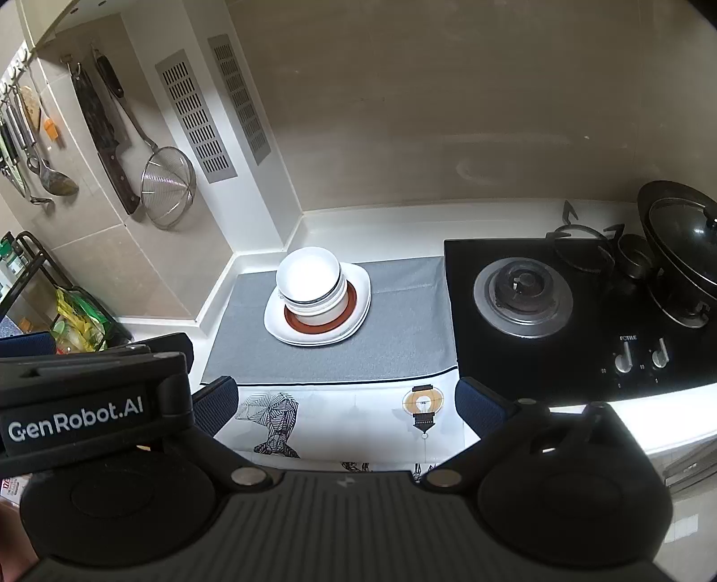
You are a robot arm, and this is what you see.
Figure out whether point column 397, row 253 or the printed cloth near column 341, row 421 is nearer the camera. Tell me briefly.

The printed cloth near column 341, row 421 is nearer the lens.

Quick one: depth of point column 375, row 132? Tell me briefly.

69.3 cm or so.

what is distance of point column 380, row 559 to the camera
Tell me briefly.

3.8 cm, roughly.

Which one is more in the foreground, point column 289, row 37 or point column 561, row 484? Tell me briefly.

Point column 561, row 484 is closer.

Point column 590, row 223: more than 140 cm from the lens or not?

No.

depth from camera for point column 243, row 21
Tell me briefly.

The depth is 52.5 cm.

